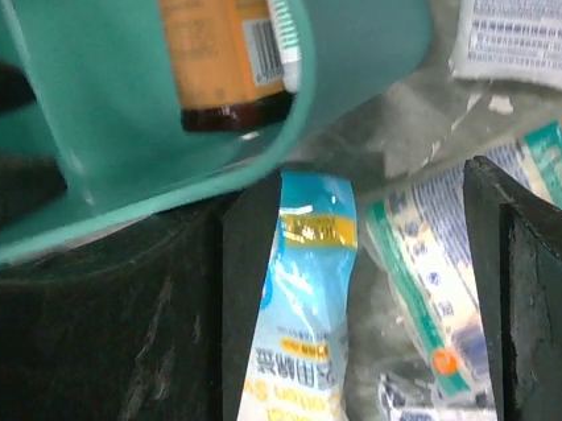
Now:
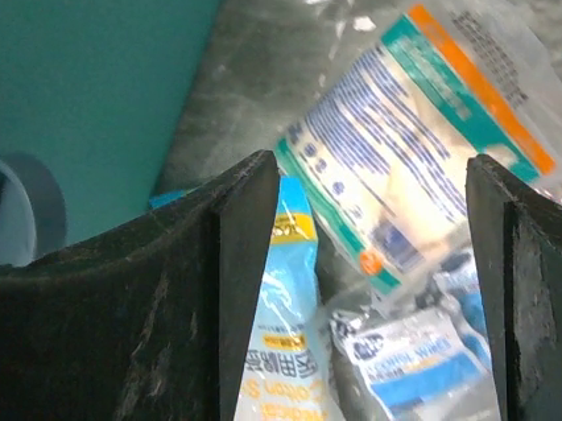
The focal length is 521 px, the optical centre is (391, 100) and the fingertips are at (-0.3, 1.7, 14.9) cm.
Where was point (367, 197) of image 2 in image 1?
[463, 297]
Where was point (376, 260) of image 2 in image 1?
[452, 361]
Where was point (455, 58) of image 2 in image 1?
out of view
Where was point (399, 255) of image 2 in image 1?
[478, 364]
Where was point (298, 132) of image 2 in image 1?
[401, 203]
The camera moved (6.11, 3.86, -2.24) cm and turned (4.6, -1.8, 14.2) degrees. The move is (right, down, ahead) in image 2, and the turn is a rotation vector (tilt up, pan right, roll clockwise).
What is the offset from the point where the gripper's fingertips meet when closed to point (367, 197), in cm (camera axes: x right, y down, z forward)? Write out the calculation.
Same point in image 1: (463, 297)
Lens distortion: small
Corrected for the turn = (463, 297) rotated by (-4.6, 1.8, -14.2) degrees = (536, 320)
Disparity in x = 536 - 367 = 169 px
Pixels from centre = 536 - 391 = 145 px
Depth = (focal length * move right - pixels from centre * move ahead) / disparity = (521 * 6.11 - 145 * (-2.24)) / 169 = (3183.31 - (-324.8)) / 169 = 3508.11 / 169 = 20.8 cm
Right of the camera = (x - centre x) * depth / focal length = (367 - 391) * 20.8 / 521 = -1.0 cm
Down from the camera = (y - centre y) * depth / focal length = (197 - 100) * 20.8 / 521 = 3.9 cm
From the fingertips = (right, down, depth) - fingertips = (-1.0, 3.9, 20.8) - (-0.3, 1.7, 14.9) = (-0.7, 2.2, 5.9) cm
If I closed now, would that point be between the fingertips? no
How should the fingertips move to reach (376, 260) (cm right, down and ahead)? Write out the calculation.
Same point in image 1: (452, 361)
Lens distortion: small
Corrected for the turn = (452, 361) rotated by (-4.6, 1.8, -14.2) degrees = (542, 390)
Disparity in x = 542 - 376 = 166 px
Pixels from centre = 542 - 391 = 151 px
Depth = (focal length * move right - pixels from centre * move ahead) / disparity = (521 * 6.11 - 151 * (-2.24)) / 166 = (3183.31 - (-338.24)) / 166 = 3521.55 / 166 = 21.2 cm
Right of the camera = (x - centre x) * depth / focal length = (376 - 391) * 21.2 / 521 = -0.6 cm
Down from the camera = (y - centre y) * depth / focal length = (260 - 100) * 21.2 / 521 = 6.5 cm
From the fingertips = (right, down, depth) - fingertips = (-0.6, 6.5, 21.2) - (-0.3, 1.7, 14.9) = (-0.3, 4.8, 6.3) cm
If I closed now, would that point be between the fingertips? no
